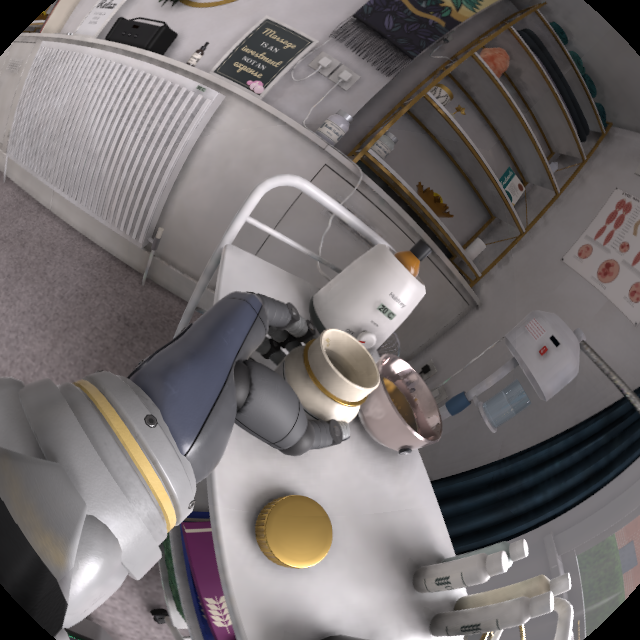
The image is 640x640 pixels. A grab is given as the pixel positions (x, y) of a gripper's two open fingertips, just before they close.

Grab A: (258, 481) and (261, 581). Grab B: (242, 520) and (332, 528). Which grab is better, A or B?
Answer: B

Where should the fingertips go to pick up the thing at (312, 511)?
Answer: [[287, 485], [297, 579]]

